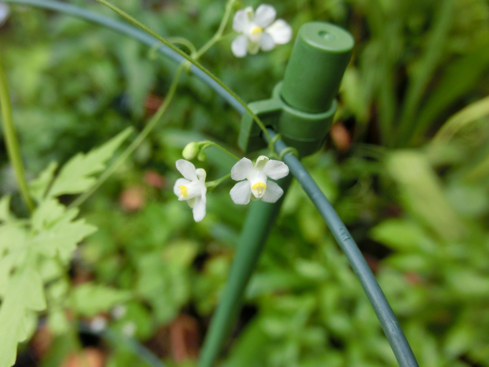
In camera coordinates, the green plastic cap has a depth of 8.7 centimeters.
A straight line from point 15,286 to the plastic clip on stake at 303,91 would be 6.7 centimeters long.
The camera sees point 311,104 at a depth of 9.2 centimeters.
From the green plastic cap at 317,66 to the white flower cluster at 239,191 it is 2.6 centimeters.
